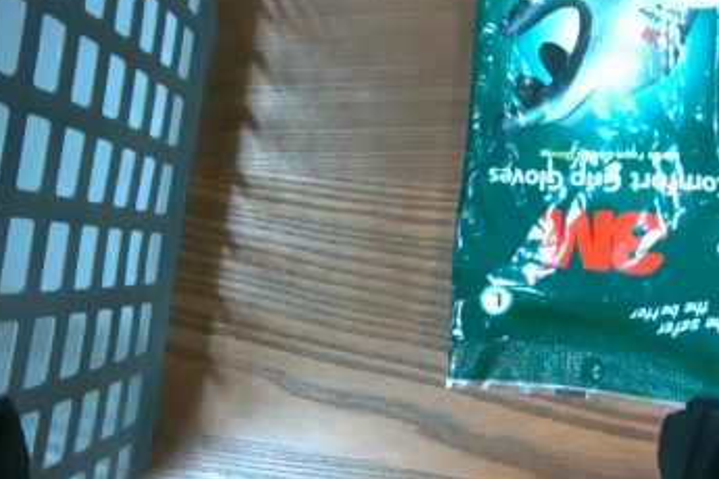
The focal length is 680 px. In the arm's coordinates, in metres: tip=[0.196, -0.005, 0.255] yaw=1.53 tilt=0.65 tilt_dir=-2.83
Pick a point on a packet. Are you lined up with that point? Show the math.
Packet: at (605, 225)
Where the gripper would land if lowered vertically: (476, 335)
Offset right in the picture ≈ 0.064 m
Offset up in the picture ≈ 0.055 m
Picture right, in the arm's axes = (cos(yaw), sin(yaw)) = (cos(1.53), sin(1.53)) = (0.041, 0.999)
Picture up, in the arm's axes = (-sin(yaw), cos(yaw)) = (-0.999, 0.041)
Move = offset right · picture right + offset up · picture up = 0.064 · (0.041, 0.999) + 0.055 · (-0.999, 0.041) = (-0.052, 0.066) m
Goal = tip + move = (0.196, -0.005) + (-0.052, 0.066) = (0.144, 0.061) m
Length of the move = √((-0.052)² + 0.066²) = 0.084 m
Lined up (within 0.02 m)? 0.084 ≥ 0.02, so no
